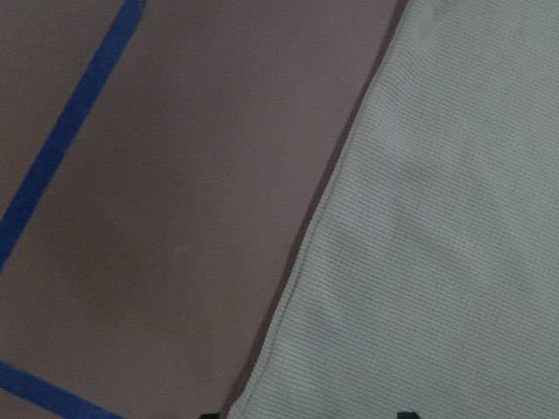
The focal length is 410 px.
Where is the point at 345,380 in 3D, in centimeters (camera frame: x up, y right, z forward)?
(-7.2, 2.8, 17.4)

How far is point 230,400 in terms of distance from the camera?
0.170 metres

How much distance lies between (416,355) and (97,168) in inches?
6.25

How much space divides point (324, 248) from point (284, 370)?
54 millimetres

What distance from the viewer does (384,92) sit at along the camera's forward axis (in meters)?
0.184

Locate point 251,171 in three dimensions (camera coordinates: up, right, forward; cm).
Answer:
(1.8, -1.3, 17.7)

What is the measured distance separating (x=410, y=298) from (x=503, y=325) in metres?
0.044

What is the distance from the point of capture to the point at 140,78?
0.176 metres

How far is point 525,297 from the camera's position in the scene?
182 mm

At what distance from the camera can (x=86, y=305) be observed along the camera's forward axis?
16.7cm

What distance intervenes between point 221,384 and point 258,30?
154mm

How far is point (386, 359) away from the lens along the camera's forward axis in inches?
6.92

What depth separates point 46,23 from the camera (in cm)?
17.4

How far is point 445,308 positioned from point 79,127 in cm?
17.7

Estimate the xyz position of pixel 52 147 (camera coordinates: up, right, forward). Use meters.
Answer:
(0.027, -0.096, 0.171)

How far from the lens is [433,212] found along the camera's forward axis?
0.598 ft

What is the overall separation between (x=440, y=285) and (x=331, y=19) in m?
0.129

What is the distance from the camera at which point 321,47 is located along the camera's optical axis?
183mm
